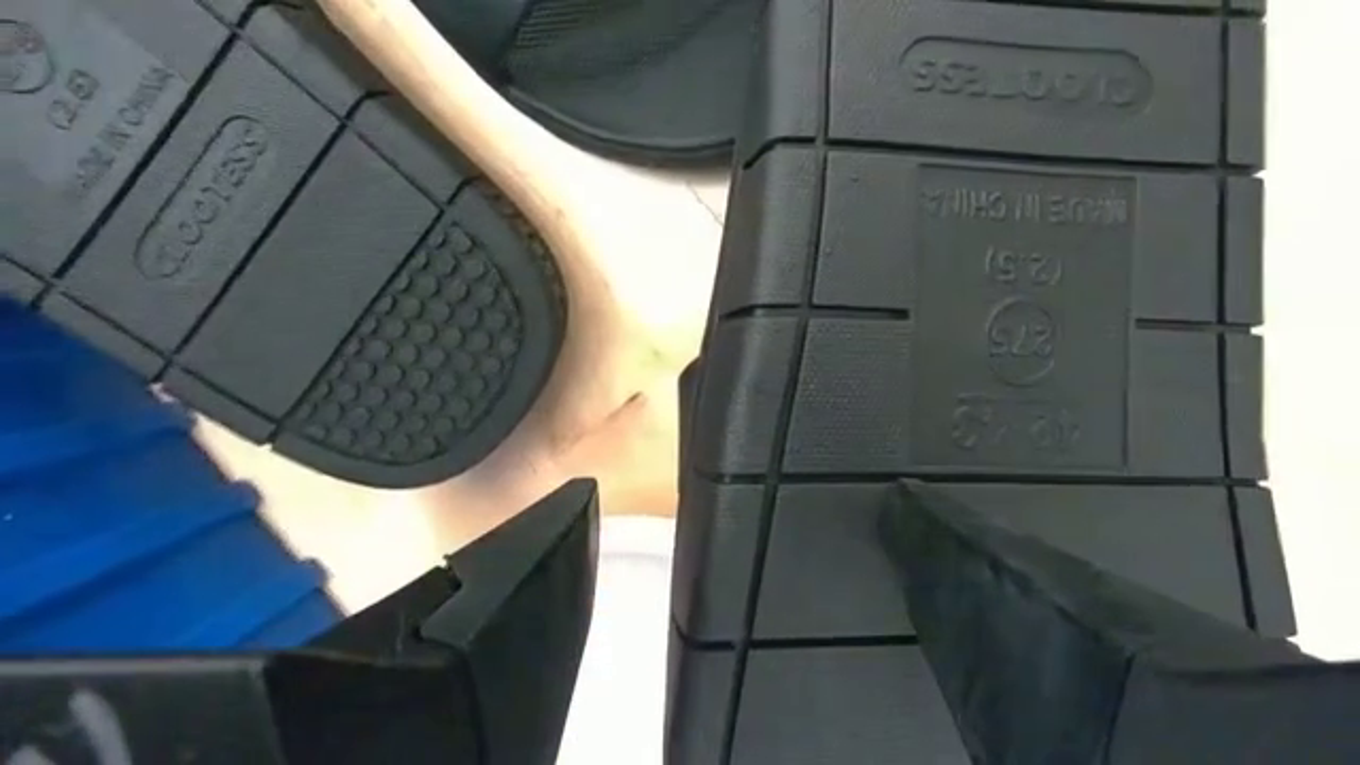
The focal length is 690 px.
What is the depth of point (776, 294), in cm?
10.2
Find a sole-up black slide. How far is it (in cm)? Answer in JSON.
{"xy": [258, 234], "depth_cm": 14.6}
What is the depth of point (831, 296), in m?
0.102
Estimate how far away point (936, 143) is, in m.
0.102
